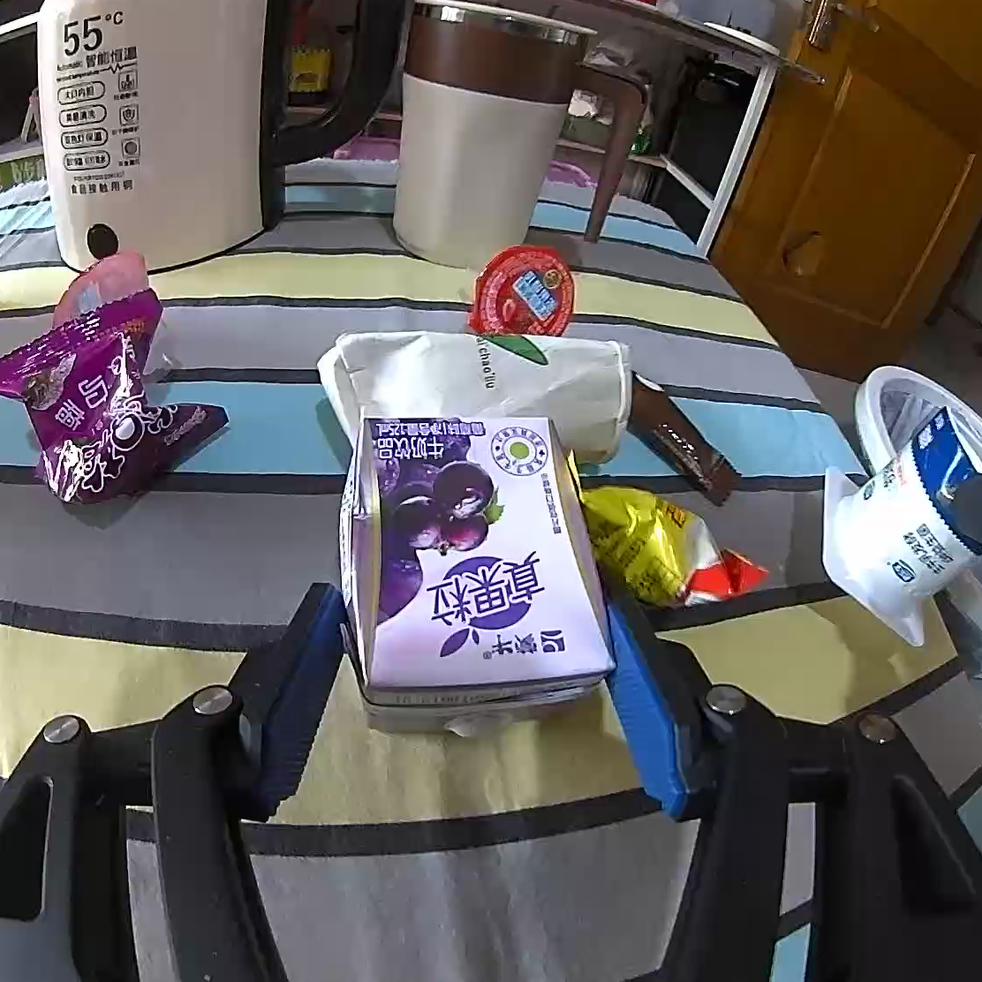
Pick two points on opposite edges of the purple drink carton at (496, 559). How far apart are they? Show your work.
Physical size ~ 5.3 cm
Endpoints: (342, 588), (588, 542)
Size in the image = sqrt((588 - 342)**2 + (588 - 542)**2) = 250 px
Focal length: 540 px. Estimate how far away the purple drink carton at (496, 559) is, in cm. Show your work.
Distance from the camera = focal length * physical size / size in the image = 540 * 5.3 / 250 = 11.4 cm
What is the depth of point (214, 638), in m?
0.124
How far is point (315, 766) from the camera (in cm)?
10.7
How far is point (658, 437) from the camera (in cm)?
19.7
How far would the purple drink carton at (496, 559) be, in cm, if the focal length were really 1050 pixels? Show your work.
Distance from the camera = focal length * physical size / size in the image = 1050 * 5.3 / 250 = 22.3 cm
